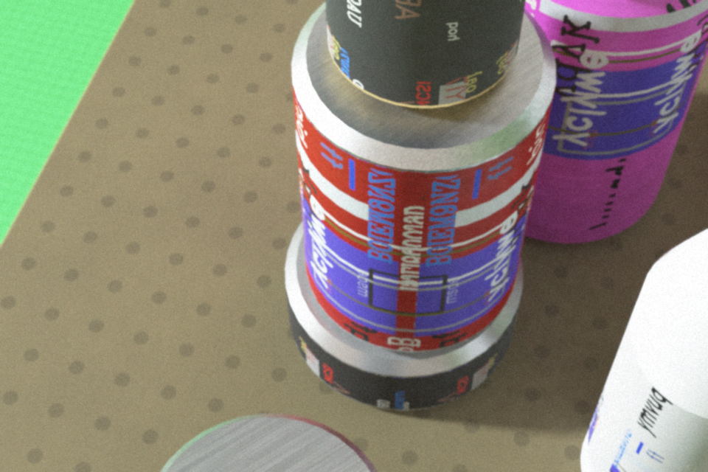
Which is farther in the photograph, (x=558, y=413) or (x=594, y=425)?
(x=558, y=413)

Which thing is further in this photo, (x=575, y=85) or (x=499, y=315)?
(x=499, y=315)

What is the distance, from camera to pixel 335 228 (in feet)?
1.168

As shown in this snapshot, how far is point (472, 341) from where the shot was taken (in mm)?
407

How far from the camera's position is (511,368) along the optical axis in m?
0.440

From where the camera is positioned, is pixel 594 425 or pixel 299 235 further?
pixel 299 235

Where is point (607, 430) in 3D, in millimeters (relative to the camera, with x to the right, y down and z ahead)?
(80, 61, 378)

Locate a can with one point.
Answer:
(417, 196)

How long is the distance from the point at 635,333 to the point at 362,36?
115 millimetres

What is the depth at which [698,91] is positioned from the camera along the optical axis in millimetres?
513

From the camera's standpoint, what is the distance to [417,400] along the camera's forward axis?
1.379 ft

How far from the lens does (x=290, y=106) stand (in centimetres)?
51.0

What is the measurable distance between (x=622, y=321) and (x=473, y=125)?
162mm

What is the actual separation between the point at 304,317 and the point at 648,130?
5.31 inches

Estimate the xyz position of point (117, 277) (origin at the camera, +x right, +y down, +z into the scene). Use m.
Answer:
(-0.091, 0.016, 0.463)

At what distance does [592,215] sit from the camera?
0.448 metres

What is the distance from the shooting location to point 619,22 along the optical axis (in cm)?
36.2
